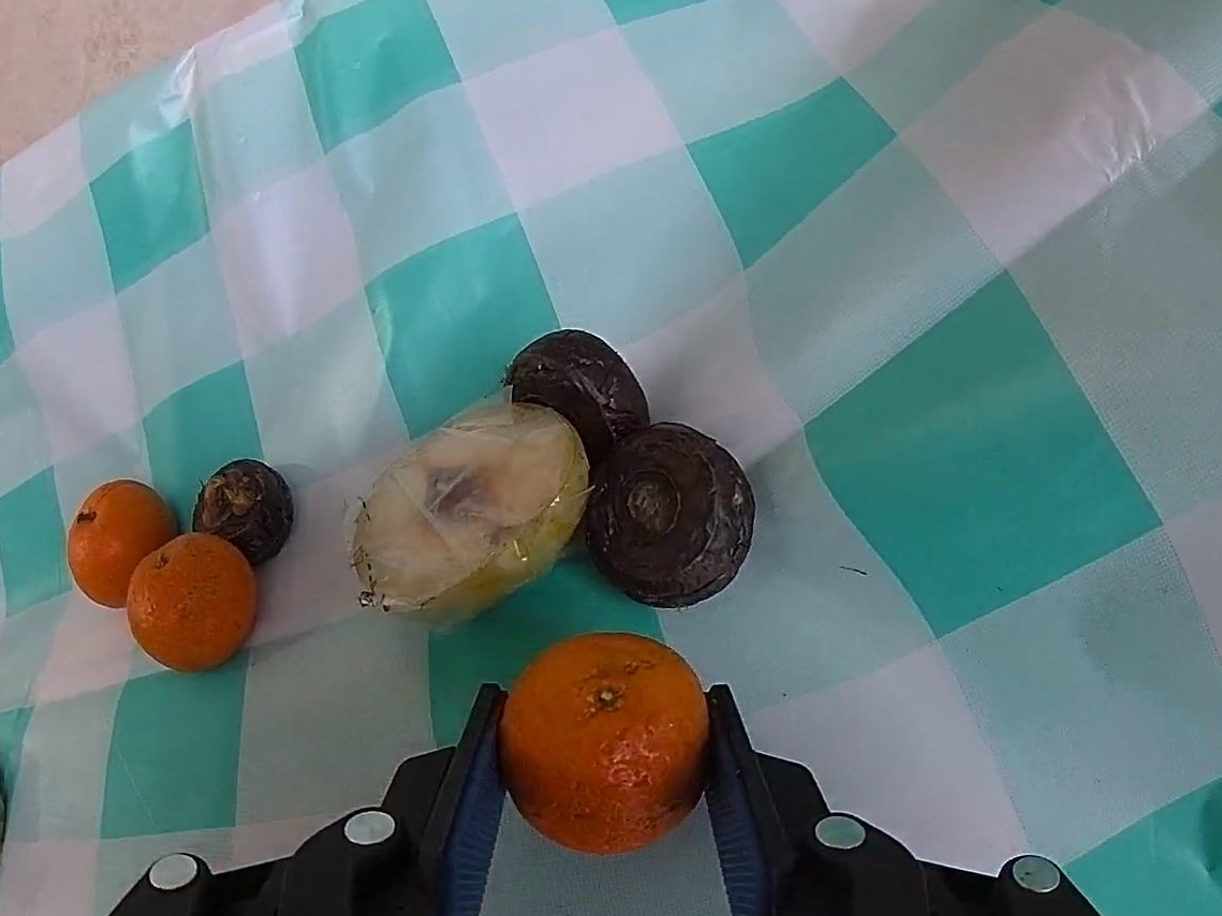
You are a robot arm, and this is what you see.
### If a banner gradually covered the image from the bottom up, which of the tangerine near [601, 734] or the cut pale fruit near [476, 512] would be hidden first? Format: JSON
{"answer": "the tangerine"}

### Pulled directly away from the camera, would the tangerine near [601, 734] lead the way ahead of the cut pale fruit near [476, 512]? Format: JSON
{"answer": "no"}

### If they were exactly equal in size, which would fill less of the frame: the cut pale fruit near [476, 512] or the tangerine near [601, 734]? Format: JSON
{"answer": "the cut pale fruit"}

